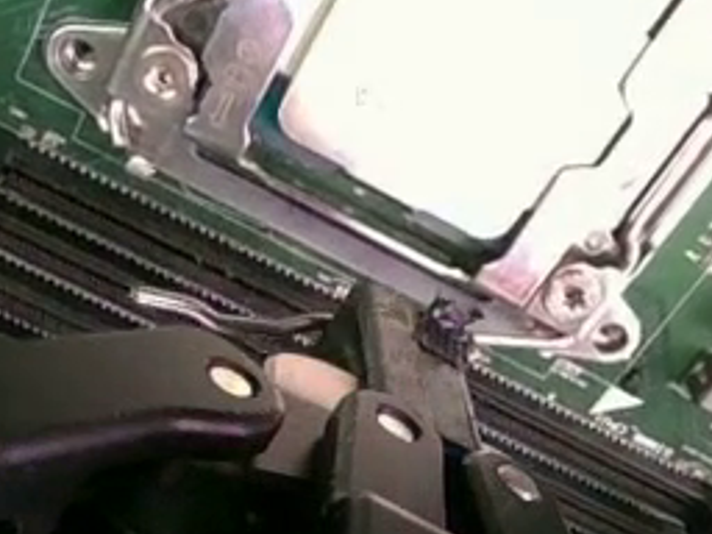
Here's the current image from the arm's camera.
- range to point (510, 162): 162 millimeters
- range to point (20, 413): 89 millimeters
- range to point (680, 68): 157 millimeters
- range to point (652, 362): 185 millimeters
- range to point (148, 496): 102 millimeters
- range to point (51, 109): 167 millimeters
